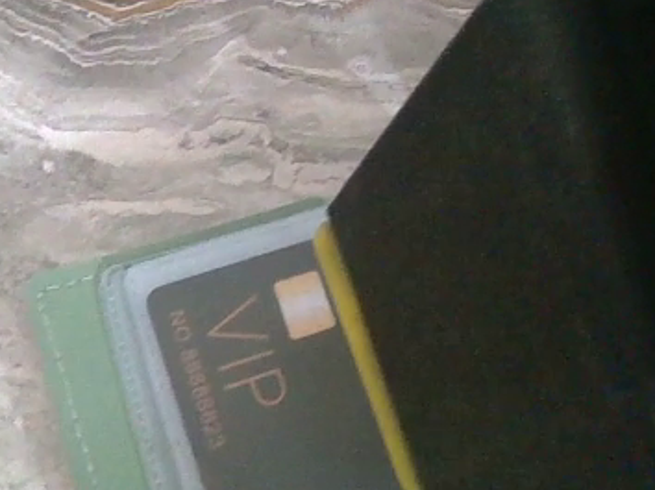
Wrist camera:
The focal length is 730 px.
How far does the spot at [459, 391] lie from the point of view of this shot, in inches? about 2.9 inches
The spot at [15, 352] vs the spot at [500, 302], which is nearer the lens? the spot at [500, 302]
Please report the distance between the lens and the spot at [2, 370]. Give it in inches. about 5.4 inches
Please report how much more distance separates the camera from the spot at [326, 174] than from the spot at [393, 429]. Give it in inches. about 2.6 inches
